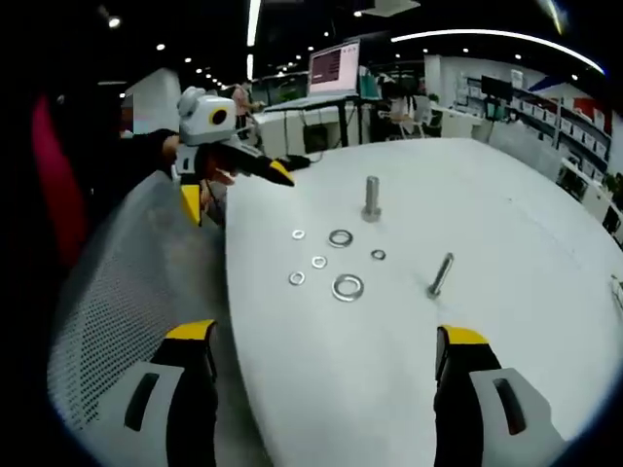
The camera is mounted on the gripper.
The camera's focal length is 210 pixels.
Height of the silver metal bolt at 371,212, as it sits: 68mm
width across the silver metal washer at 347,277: 35mm
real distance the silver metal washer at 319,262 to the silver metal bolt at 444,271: 150mm
